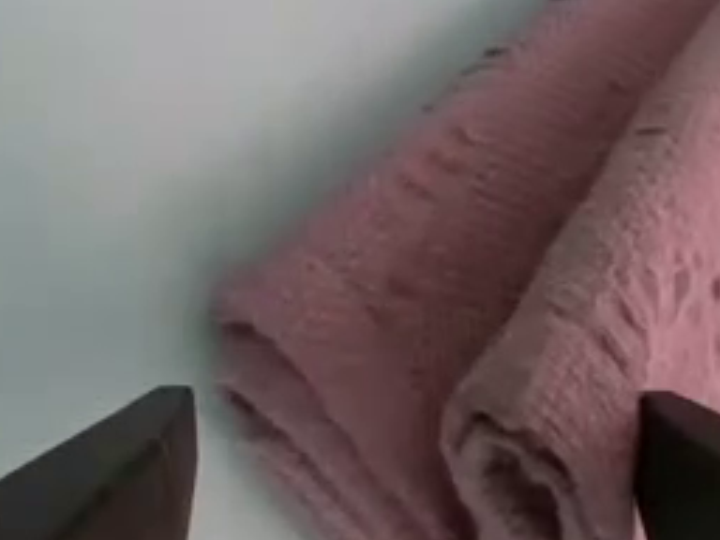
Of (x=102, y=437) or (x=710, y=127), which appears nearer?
(x=102, y=437)

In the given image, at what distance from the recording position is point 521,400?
0.333 ft

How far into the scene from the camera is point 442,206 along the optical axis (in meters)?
0.163

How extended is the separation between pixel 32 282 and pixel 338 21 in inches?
2.85

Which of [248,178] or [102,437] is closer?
[102,437]

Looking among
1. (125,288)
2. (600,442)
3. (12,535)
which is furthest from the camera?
(125,288)

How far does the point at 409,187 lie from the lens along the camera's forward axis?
0.534ft

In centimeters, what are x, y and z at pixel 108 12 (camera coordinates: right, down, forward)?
(-3.8, -3.9, 13.7)

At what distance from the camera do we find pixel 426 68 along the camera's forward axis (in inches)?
7.11

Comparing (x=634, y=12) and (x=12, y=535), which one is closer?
(x=12, y=535)

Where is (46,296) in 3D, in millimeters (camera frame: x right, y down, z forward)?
(-47, 4, 135)

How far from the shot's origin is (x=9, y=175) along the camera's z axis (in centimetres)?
13.0

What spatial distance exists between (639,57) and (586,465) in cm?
10.9

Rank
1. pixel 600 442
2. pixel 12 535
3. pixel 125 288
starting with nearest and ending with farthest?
pixel 12 535 < pixel 600 442 < pixel 125 288

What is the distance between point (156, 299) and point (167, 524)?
0.061 meters

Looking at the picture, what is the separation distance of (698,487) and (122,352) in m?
0.090

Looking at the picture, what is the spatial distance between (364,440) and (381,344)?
1.7 centimetres

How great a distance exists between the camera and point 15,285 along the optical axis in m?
0.132

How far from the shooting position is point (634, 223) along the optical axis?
0.124 meters

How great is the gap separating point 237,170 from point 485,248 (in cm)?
4.6

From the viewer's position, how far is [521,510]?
0.112 m

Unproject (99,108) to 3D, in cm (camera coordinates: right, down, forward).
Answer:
(-4.0, -2.5, 13.8)

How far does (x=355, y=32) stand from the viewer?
0.168 metres
